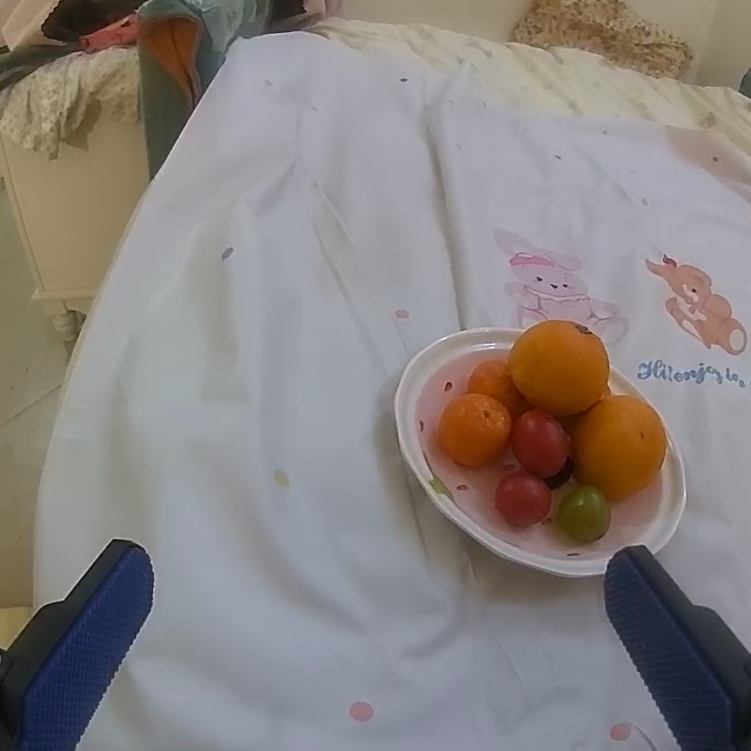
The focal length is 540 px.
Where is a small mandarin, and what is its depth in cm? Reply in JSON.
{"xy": [476, 429], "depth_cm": 30.5}
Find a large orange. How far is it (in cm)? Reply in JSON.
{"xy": [557, 367], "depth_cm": 30.0}
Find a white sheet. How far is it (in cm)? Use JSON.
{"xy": [286, 323], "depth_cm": 35.9}
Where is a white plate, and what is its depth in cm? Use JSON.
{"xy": [414, 392], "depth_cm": 33.5}
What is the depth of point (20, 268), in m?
1.16
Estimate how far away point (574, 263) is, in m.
0.49
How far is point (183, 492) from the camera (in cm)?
25.5
